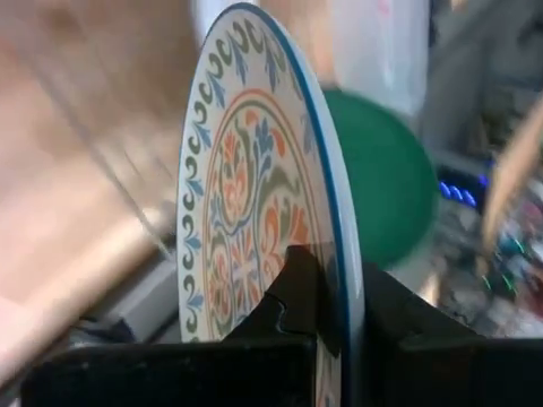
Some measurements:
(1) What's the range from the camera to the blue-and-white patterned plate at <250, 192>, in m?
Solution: approx. 0.158 m
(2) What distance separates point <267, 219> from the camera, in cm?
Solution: approx. 14.5 cm
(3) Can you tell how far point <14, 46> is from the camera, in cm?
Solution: approx. 29.6 cm
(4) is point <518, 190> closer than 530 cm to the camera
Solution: yes
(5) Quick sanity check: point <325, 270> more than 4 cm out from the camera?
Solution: yes
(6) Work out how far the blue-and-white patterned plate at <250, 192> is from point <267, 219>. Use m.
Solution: approx. 0.019 m
